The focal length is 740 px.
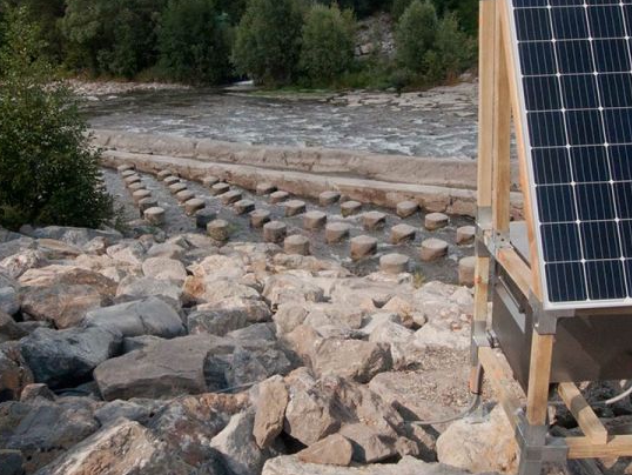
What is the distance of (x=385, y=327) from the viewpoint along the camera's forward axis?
8.46 metres

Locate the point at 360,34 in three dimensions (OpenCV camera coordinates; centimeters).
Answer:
(361, -1671, 6037)

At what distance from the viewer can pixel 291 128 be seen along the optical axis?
3360 centimetres

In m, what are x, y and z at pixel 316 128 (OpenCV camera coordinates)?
(0.02, -4.90, 33.05)

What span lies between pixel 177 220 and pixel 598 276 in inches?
579

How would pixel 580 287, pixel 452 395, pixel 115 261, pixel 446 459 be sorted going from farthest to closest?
pixel 115 261 → pixel 452 395 → pixel 446 459 → pixel 580 287

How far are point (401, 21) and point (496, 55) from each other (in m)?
42.6

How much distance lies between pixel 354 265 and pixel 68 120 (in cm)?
653

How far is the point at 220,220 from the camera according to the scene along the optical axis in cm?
1690

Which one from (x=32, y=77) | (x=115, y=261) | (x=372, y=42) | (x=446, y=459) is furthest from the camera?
(x=372, y=42)

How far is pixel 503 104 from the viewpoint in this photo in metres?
5.79

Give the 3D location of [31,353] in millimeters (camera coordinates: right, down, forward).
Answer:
(-2591, 1041, 6812)

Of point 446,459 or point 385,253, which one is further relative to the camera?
point 385,253

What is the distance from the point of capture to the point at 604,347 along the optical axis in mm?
5185

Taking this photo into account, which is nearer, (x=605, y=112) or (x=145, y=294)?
(x=605, y=112)

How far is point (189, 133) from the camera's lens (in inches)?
1307

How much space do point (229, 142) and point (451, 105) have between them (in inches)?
613

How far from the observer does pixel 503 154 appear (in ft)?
19.0

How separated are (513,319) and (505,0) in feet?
7.56

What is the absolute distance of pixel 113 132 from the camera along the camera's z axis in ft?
98.3

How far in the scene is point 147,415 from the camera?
580cm

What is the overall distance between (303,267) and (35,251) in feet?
14.1

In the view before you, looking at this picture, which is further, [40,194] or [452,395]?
[40,194]
